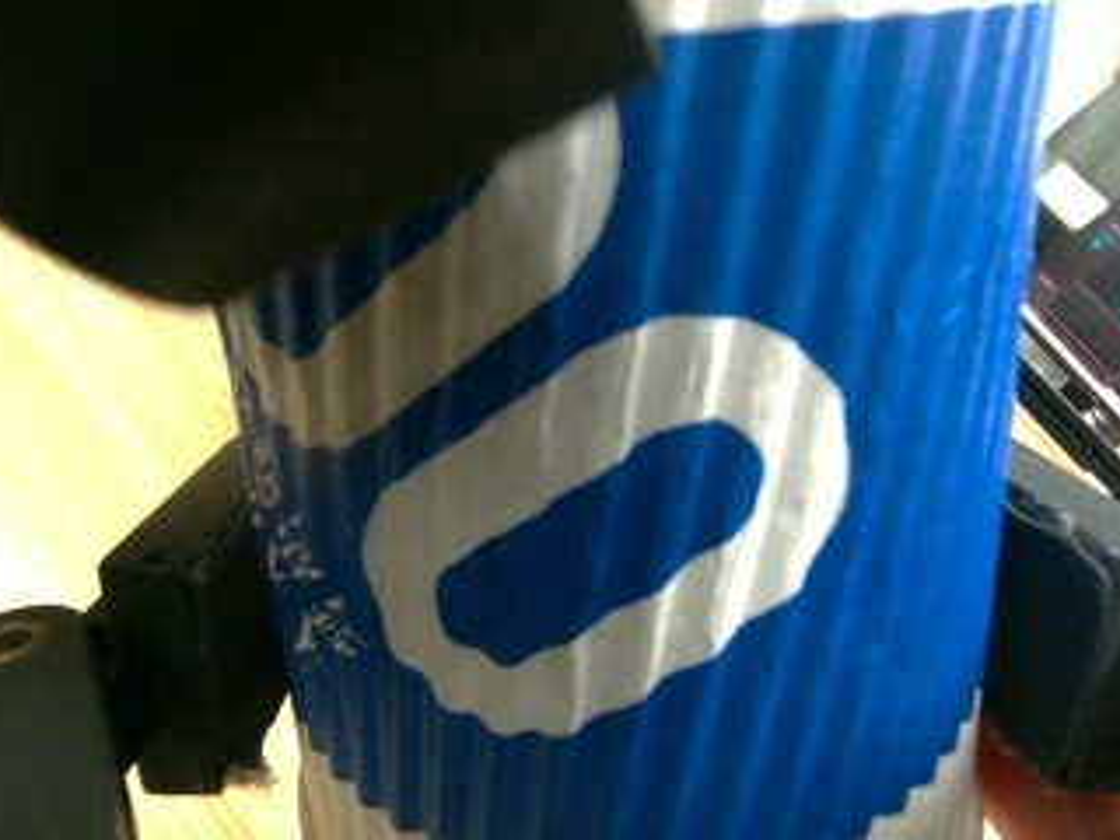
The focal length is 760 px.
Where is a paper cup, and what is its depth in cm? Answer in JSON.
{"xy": [628, 397], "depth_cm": 4.5}
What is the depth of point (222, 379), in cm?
21.4
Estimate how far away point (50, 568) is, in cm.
14.9
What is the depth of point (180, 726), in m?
0.068
